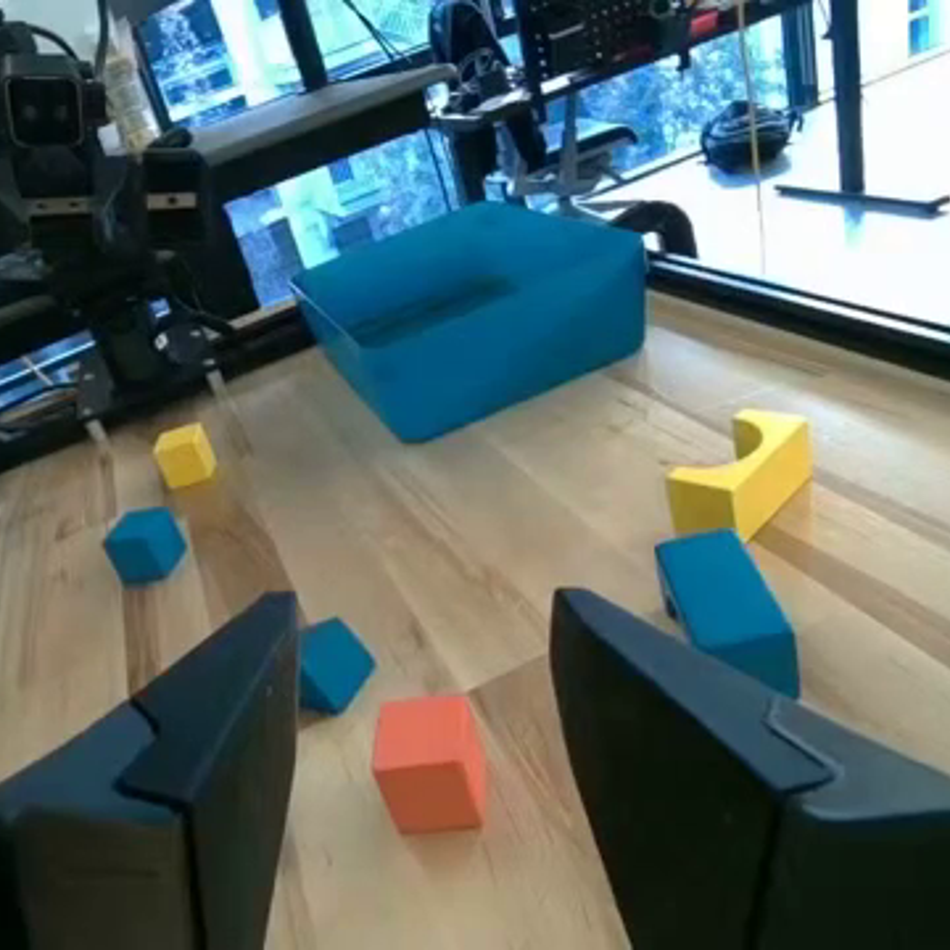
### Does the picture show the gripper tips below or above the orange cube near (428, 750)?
Above

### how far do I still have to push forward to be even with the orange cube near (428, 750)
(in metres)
0.123 metres

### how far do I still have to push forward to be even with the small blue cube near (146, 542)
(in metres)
0.321 metres

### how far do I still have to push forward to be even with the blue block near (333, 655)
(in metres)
0.199 metres

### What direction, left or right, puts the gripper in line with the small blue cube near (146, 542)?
Left

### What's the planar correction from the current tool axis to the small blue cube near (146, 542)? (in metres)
Left by 0.122 metres and down by 0.137 metres

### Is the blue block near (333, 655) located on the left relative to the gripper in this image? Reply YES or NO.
YES

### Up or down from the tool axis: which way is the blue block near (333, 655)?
Down

